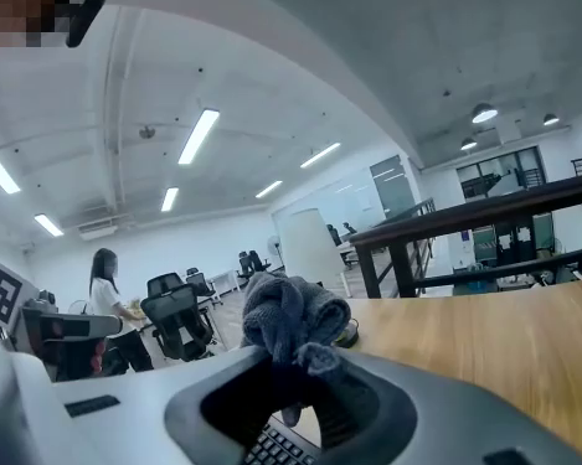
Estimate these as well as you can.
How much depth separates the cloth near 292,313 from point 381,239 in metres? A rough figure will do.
0.6 meters

